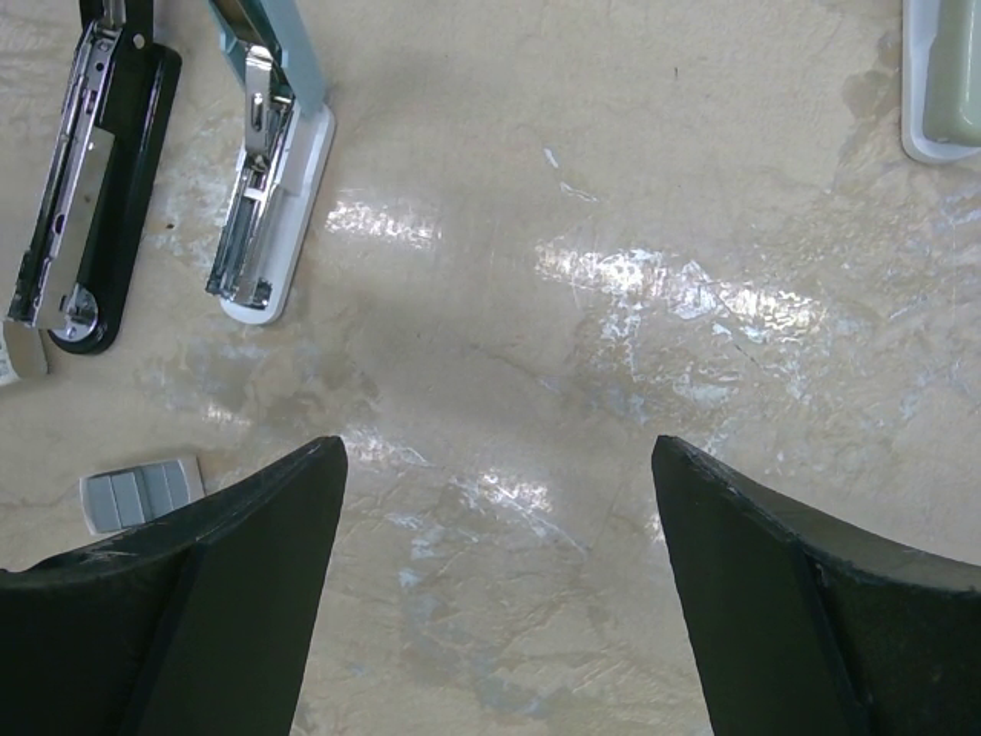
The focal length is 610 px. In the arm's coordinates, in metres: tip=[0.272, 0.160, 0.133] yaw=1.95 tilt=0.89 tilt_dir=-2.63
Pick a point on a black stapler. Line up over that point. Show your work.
Black stapler: at (77, 267)
Where the gripper would land: (543, 417)
Offset right in the picture ≈ -0.211 m
Offset up in the picture ≈ 0.067 m
Picture right, in the arm's axes = (cos(yaw), sin(yaw)) = (cos(1.95), sin(1.95)) = (-0.370, 0.929)
Picture up, in the arm's axes = (-sin(yaw), cos(yaw)) = (-0.929, -0.370)
Move = offset right * picture right + offset up * picture up = -0.211 * (-0.370, 0.929) + 0.067 * (-0.929, -0.370) = (0.016, -0.221) m
New position = tip + move = (0.272, 0.160) + (0.016, -0.221) = (0.288, -0.061) m
Length of the move = sqrt(0.016^2 + (-0.221)^2) = 0.222 m
Already lined up (within 0.02 m)? 0.222 >= 0.02, so no
